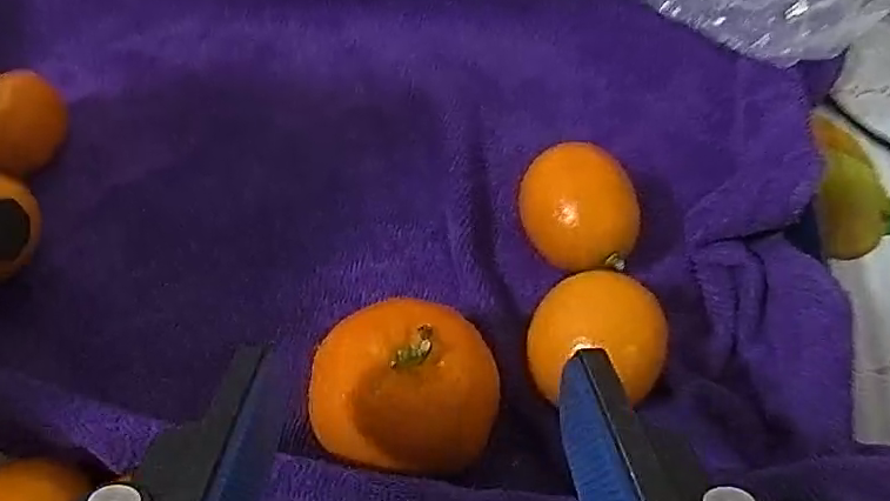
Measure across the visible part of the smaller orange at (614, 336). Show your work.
Real span ≈ 3.2 cm
Edge pixels: (527, 334), (668, 338)
Span in the image = √((668 - 527)² + (338 - 334)²) = 141 px
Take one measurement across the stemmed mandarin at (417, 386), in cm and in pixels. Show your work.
Real span ≈ 4.1 cm
Edge pixels: (311, 374), (500, 397)
Span in the image = √((500 - 311)² + (397 - 374)²) = 190 px
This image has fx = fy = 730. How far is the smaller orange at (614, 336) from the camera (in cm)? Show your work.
Depth = focal length × real span / span in the image = 730 × 3.2 / 141 = 16.6 cm
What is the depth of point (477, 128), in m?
0.237
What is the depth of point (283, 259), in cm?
20.8
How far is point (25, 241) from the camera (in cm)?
19.1
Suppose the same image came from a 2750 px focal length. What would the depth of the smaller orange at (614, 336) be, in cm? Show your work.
Depth = focal length × real span / span in the image = 2750 × 3.2 / 141 = 62.4 cm
